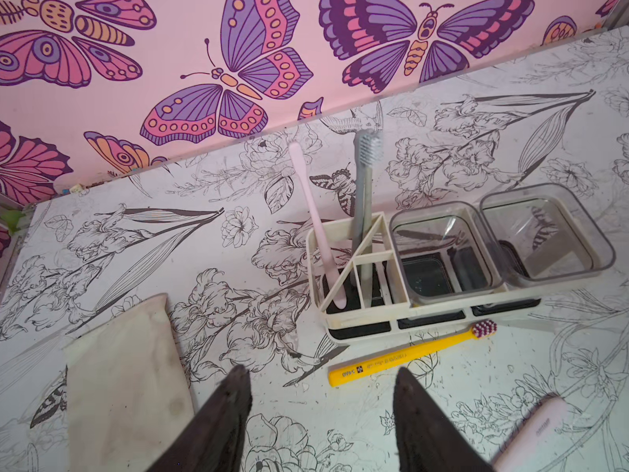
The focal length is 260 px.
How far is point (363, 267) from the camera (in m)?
0.226
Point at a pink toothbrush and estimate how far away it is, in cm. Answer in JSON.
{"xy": [324, 256], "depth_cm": 22.5}
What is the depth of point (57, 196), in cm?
48.9
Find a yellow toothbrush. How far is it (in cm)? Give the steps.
Location: (484, 328)
Edges: (328, 380), (496, 324)
Apparent size = sqrt((496 - 328)^2 + (380 - 324)^2) = 177 px
Physical size: about 17.7 cm
Distance from the camera = focal length * physical size / apparent size = 260 * 17.7 / 177 = 26.0 cm
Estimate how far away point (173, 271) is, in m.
0.363
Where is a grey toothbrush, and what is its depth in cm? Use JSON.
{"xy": [369, 151], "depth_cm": 18.0}
